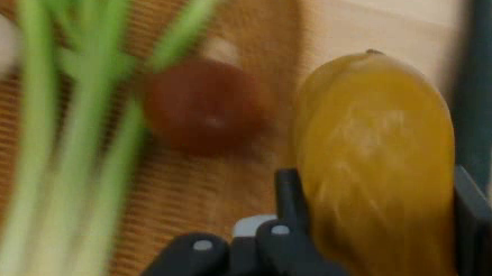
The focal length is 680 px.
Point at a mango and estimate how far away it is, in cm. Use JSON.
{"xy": [377, 163], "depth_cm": 17.0}
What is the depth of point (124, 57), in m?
0.43
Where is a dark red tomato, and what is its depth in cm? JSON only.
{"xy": [202, 104], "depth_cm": 37.1}
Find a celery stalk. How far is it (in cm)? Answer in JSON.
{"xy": [70, 163], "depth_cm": 39.8}
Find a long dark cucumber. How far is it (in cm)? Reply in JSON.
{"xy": [479, 71], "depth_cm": 44.8}
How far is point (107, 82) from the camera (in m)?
0.41
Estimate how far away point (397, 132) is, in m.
0.17
